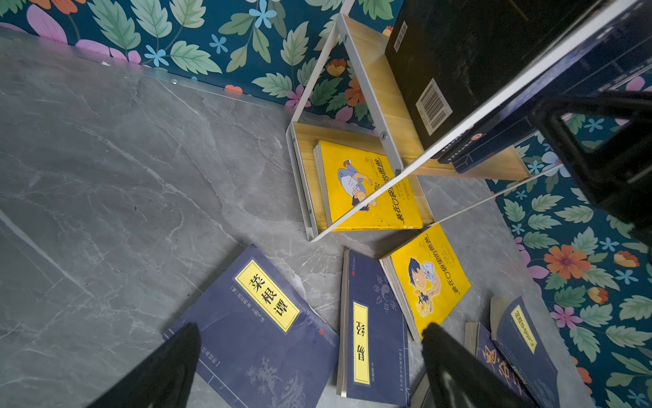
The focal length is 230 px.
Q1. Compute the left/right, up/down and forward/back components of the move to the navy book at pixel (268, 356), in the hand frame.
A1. 2.0 in left / 7.1 in down / 4.2 in forward.

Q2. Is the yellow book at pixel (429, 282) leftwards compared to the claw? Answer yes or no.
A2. No.

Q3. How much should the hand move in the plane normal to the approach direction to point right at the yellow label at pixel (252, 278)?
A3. 2.9 in left / 4.6 in down.

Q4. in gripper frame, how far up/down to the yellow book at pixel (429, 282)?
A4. 8.8 in down.

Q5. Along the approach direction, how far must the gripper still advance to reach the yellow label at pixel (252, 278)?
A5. Approximately 6.3 in.

